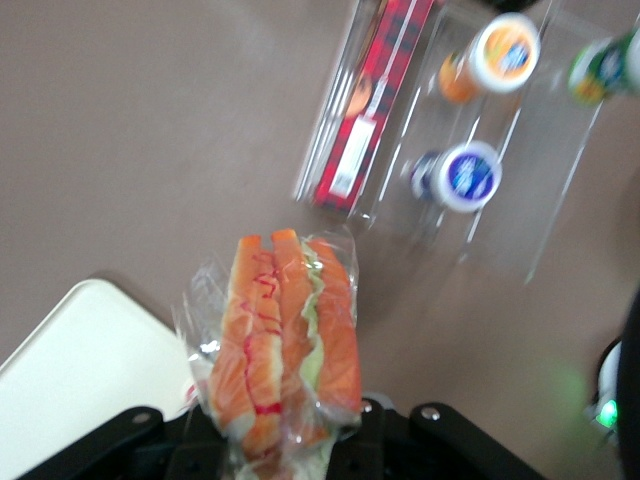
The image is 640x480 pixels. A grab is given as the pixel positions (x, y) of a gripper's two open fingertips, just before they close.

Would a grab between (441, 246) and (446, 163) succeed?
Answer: No

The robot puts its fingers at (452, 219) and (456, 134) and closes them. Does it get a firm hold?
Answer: Yes

